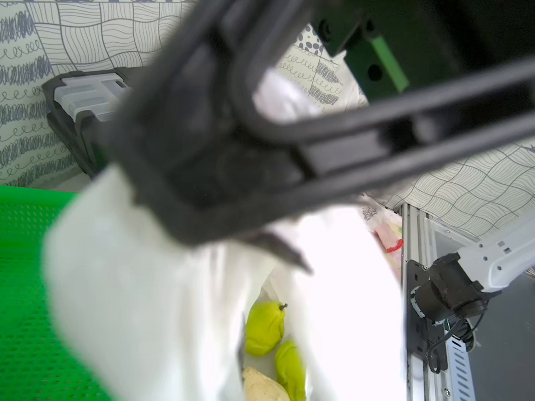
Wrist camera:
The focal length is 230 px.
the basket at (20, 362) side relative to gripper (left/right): left
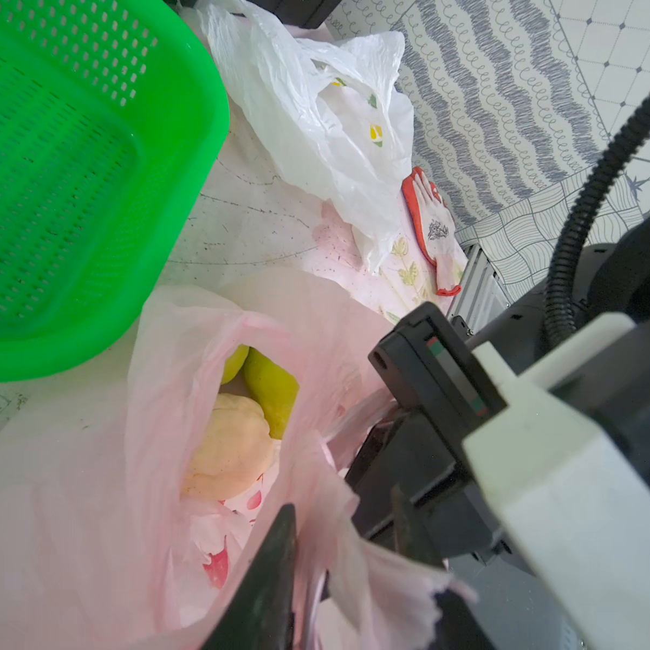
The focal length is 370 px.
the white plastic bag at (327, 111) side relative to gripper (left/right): left
